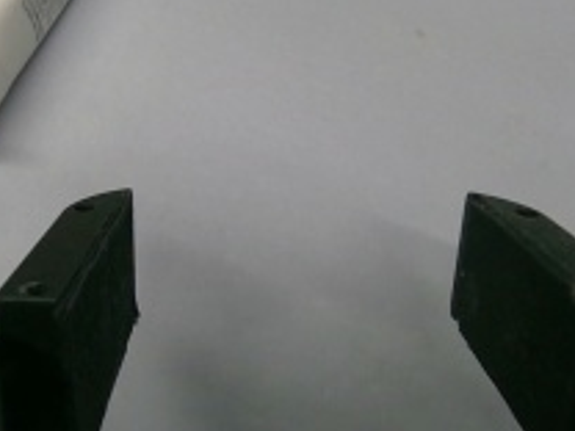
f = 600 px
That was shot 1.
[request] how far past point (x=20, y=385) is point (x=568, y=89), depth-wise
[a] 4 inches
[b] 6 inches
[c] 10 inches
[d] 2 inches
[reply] a
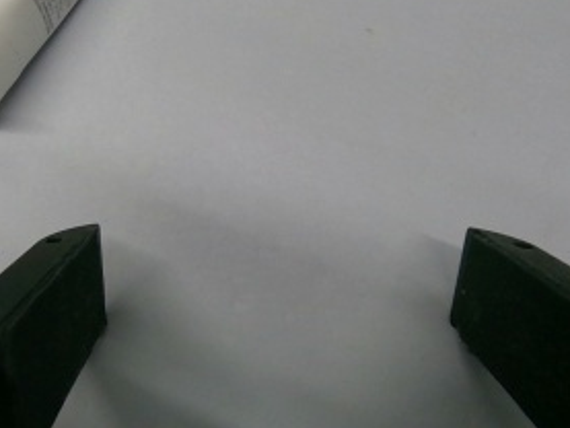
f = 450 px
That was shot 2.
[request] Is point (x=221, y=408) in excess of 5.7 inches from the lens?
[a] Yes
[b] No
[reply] b
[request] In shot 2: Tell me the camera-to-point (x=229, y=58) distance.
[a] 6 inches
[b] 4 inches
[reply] a
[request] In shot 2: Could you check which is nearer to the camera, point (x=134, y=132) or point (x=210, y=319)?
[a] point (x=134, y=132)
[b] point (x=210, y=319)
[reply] b
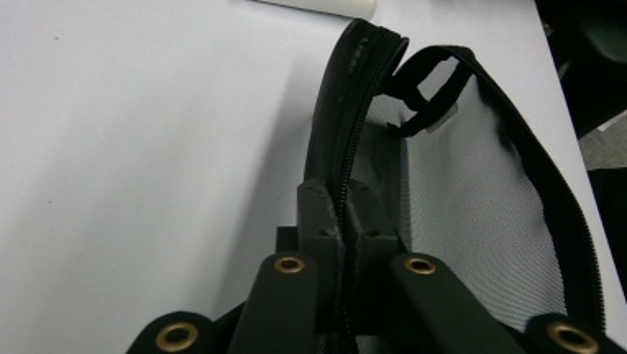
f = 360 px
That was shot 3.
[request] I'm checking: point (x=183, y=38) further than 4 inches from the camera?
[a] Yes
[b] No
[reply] a
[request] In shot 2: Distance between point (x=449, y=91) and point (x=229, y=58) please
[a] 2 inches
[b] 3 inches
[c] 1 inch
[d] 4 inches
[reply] b
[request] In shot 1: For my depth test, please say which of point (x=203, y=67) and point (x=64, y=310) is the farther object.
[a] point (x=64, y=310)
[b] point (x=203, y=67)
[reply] b
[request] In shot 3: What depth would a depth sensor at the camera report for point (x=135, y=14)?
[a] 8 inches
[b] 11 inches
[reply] a
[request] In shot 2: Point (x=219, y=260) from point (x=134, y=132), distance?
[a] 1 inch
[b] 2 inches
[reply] b
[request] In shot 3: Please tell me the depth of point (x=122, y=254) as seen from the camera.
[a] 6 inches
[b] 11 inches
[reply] a
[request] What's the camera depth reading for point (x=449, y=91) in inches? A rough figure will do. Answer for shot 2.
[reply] 6 inches.
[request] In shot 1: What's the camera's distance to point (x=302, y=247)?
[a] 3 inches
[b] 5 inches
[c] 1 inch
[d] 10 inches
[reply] b
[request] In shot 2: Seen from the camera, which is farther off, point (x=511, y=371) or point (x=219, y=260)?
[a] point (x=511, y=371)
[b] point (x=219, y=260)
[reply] b
